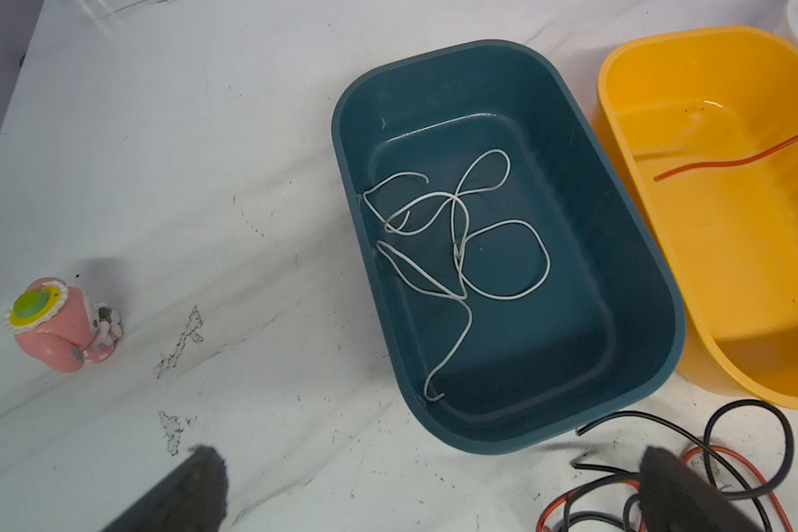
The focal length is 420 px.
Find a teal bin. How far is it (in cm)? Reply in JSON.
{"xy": [502, 438], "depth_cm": 20.8}
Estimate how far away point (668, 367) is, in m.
0.217
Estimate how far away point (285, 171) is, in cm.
33.6
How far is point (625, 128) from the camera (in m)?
0.348
